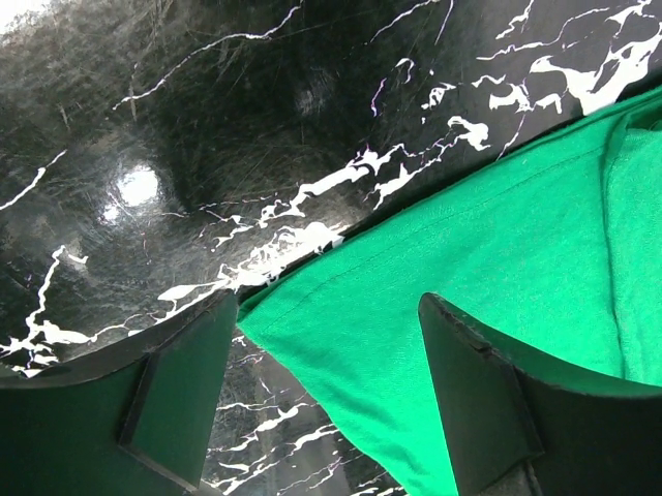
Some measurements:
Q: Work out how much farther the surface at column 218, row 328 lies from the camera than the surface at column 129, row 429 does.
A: 56 mm
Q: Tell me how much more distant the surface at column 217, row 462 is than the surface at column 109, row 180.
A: 113 mm
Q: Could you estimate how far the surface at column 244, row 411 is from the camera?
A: 234 mm
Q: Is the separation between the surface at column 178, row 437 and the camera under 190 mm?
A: yes
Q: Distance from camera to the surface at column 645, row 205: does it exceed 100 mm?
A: yes
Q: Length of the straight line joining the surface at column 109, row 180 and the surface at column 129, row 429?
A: 99 mm
